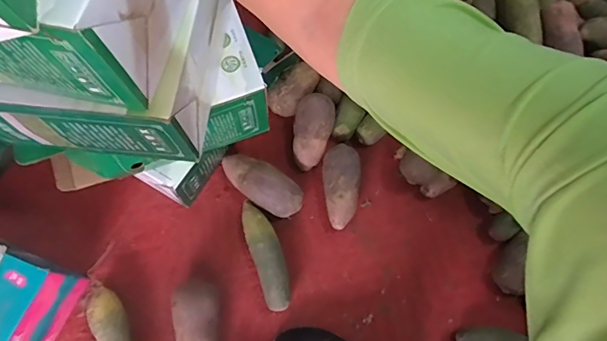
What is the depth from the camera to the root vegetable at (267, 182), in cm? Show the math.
Edges: (225, 156), (298, 211)
True size parallel to the image plane: about 17.5 cm
Apparent size = sqrt((298 - 225)^2 + (211 - 156)^2) = 91 px
Focal length: about 430 px
Distance from the camera = focal length * true size / apparent size = 430 * 17.5 / 91 = 82.7 cm
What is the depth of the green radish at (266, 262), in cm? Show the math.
Edges: (247, 199), (283, 310)
True size parallel to the image plane: about 21.6 cm
Apparent size = sqrt((283 - 247)^2 + (310 - 199)^2) = 117 px
Distance from the camera = focal length * true size / apparent size = 430 * 21.6 / 117 = 79.4 cm
